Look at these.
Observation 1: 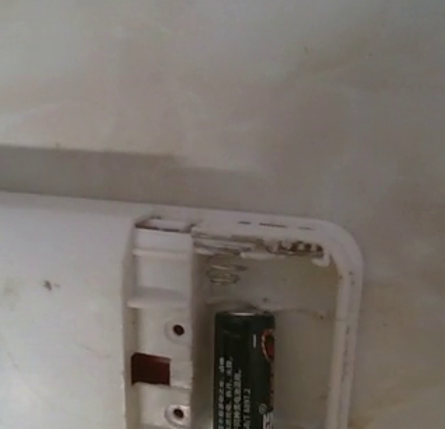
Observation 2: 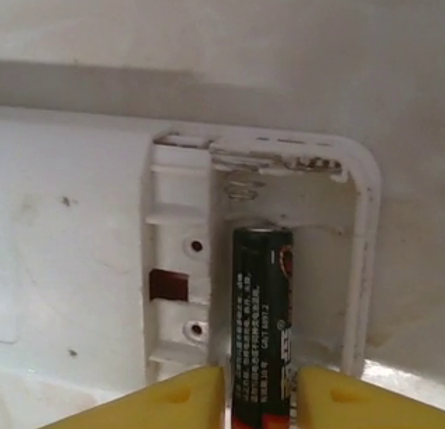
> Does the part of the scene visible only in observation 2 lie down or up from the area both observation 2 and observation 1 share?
down
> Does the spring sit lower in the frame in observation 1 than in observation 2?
yes
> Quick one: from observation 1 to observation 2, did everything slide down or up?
up
